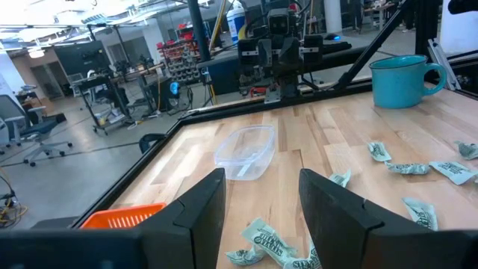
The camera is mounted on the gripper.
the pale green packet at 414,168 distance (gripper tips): 25.6 cm.
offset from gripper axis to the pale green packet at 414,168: 19.1 cm right, 7.4 cm down.
